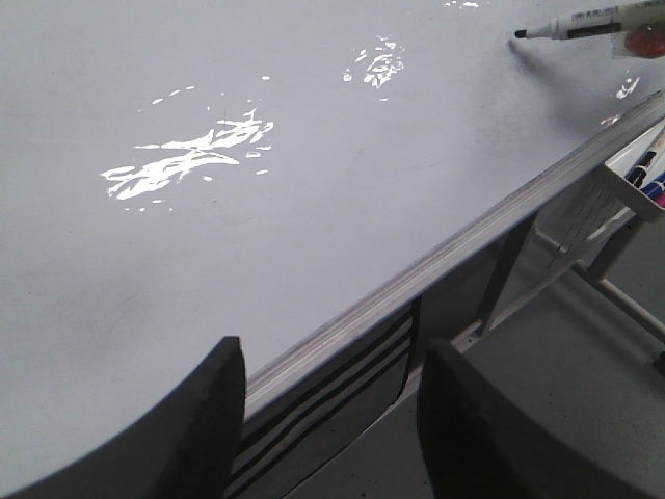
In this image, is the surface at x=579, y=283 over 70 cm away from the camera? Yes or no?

Yes

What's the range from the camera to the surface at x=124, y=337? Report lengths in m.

0.25 m

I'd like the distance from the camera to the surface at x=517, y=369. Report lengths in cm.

115 cm

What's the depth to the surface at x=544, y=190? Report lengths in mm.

361 mm

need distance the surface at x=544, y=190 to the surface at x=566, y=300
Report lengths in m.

1.00 m

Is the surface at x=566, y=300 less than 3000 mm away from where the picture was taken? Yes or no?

Yes

